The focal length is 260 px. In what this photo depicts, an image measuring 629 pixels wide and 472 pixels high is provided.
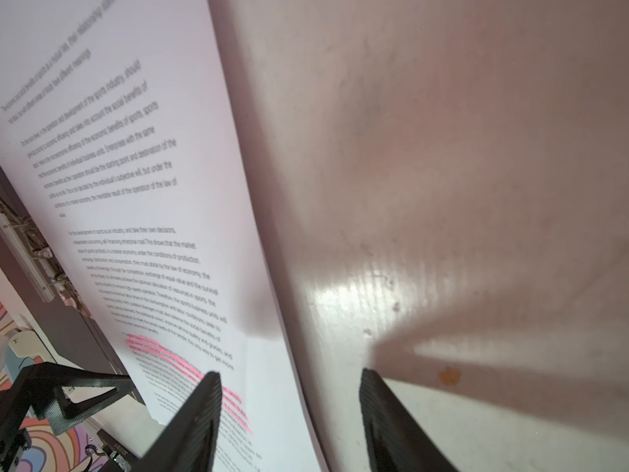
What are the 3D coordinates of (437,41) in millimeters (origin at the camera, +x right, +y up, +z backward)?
(24, 37, -56)

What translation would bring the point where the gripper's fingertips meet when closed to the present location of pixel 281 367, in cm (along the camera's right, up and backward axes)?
(-0.6, -0.9, -3.3)

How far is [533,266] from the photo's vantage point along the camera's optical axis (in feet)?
0.220

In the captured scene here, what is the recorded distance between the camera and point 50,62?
0.104 metres

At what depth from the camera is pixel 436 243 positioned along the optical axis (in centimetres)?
7.4

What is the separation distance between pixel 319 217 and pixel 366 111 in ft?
0.104

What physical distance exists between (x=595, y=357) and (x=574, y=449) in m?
0.032

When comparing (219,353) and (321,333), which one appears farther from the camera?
(219,353)

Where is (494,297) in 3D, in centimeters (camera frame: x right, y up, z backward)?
(4.6, -1.5, -7.4)

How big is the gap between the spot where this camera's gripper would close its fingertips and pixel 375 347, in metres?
0.035

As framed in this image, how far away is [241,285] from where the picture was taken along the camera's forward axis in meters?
0.114

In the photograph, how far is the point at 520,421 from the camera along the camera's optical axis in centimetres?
8.6

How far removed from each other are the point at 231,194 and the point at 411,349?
79 millimetres

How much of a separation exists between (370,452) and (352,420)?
3.7 cm

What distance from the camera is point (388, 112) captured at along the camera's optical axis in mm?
65

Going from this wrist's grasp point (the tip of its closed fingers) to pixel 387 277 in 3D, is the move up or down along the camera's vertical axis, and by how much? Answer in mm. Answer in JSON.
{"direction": "up", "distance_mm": 38}

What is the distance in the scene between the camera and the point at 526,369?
78 mm

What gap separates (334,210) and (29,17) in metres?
0.149

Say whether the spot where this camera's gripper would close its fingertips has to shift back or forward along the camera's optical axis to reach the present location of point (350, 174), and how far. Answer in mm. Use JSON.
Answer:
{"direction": "back", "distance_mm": 19}

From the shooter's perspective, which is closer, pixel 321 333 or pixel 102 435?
pixel 321 333

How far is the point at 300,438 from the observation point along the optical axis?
5.70 inches

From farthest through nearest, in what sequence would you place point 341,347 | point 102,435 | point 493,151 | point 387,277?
point 102,435
point 341,347
point 387,277
point 493,151

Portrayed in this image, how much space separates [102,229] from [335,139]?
150 mm

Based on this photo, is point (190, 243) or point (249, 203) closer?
point (249, 203)

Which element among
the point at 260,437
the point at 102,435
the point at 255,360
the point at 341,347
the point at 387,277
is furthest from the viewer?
the point at 102,435

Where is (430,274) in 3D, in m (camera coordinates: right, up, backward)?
(0.032, -0.010, -0.078)

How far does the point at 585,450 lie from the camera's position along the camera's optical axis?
0.081m
